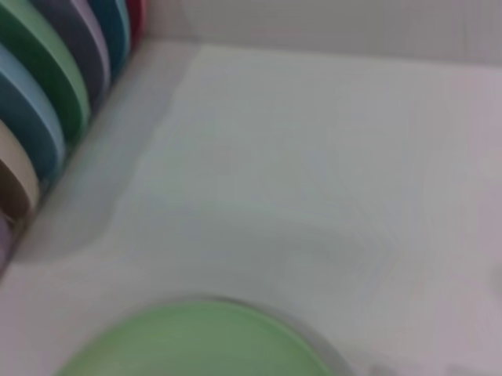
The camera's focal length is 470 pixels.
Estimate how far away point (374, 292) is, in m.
0.301
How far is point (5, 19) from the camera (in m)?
0.253
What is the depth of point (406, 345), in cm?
27.9
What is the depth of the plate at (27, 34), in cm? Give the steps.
Physical size ≈ 2.5 cm
Opposite edges: (32, 75), (68, 51)
Size in the image = √((68 − 32)² + (75 − 51)²) = 43 px
Distance = focal length × physical size / size in the image = 470 × 2.5 / 43 = 27.3 cm
